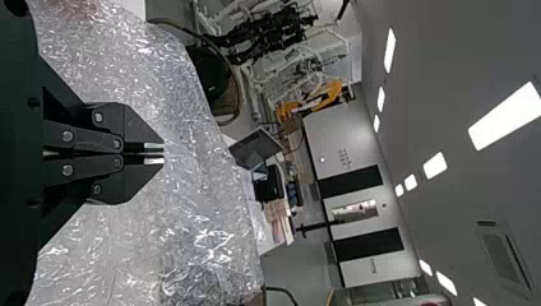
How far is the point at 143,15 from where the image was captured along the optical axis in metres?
0.722

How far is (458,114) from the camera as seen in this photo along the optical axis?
11.215 ft

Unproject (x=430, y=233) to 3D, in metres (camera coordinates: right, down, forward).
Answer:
(3.607, 1.909, 6.375)

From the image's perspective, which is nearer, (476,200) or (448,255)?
(476,200)

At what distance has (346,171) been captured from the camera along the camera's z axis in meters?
10.060

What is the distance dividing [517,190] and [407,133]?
3.489m

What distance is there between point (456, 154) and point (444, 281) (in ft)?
12.879

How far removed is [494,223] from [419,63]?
2.469 metres

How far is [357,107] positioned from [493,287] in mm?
7171

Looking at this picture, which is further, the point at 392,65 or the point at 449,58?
the point at 392,65

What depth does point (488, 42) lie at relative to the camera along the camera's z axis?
8.124 feet

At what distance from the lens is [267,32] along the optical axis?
3.088 m

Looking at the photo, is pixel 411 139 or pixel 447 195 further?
pixel 411 139

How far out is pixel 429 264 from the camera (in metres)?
7.347

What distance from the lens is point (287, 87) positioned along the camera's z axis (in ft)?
17.559

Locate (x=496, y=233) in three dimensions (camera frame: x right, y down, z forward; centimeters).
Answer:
(261.4, 97.0, 323.3)

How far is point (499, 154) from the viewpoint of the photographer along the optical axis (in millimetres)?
2790

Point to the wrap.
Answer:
(204, 216)
